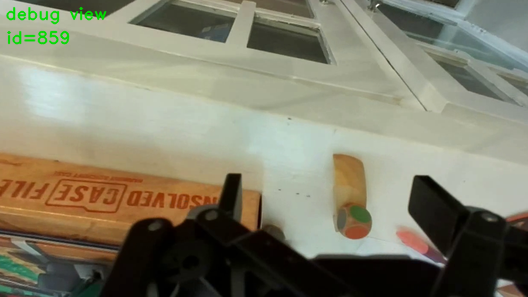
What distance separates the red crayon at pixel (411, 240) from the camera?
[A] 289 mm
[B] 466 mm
A
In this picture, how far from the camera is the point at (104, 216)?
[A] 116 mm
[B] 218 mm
B
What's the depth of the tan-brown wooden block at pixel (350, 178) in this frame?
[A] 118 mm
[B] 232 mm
B
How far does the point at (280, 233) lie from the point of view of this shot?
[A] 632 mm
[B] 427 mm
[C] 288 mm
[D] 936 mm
C
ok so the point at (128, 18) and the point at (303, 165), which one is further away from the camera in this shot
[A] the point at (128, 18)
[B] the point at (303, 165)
A
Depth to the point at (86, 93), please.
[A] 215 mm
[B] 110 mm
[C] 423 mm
A
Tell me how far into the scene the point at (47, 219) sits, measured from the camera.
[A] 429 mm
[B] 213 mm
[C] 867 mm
B
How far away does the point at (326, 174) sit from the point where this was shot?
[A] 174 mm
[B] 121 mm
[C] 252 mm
C
